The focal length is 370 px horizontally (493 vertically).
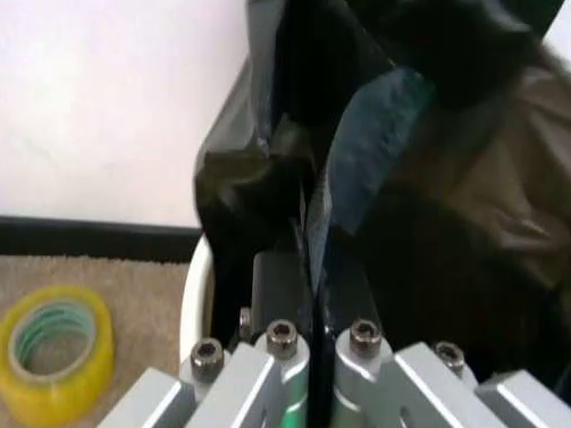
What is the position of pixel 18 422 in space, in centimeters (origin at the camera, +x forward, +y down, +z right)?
(37.4, 16.9, -28.8)

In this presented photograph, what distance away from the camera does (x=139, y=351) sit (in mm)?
454

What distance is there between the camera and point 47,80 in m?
0.40

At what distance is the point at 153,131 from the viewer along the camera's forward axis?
0.45 metres

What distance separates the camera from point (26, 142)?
42.7 centimetres

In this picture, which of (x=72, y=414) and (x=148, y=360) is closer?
(x=72, y=414)

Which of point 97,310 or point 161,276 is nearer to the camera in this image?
point 97,310

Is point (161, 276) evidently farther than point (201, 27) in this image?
Yes

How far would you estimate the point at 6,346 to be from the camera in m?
0.38

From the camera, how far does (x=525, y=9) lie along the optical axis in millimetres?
408

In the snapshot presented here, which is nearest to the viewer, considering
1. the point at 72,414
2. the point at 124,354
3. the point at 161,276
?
the point at 72,414

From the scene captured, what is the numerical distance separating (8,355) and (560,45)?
2.334 ft

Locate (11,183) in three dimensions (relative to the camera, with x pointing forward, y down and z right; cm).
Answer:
(44.8, -2.9, -34.5)

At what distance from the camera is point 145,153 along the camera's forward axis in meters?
0.46

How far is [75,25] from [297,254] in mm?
374

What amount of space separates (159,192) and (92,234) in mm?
107

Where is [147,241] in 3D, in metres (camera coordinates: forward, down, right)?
(0.521, 0.030, -0.199)

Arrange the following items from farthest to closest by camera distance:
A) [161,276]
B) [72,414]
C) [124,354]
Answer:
[161,276]
[124,354]
[72,414]

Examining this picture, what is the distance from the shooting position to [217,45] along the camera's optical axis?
1.363 feet

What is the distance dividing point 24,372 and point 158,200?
0.22m

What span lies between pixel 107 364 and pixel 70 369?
41 millimetres

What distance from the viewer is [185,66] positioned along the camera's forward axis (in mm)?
420

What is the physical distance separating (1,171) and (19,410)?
0.22m
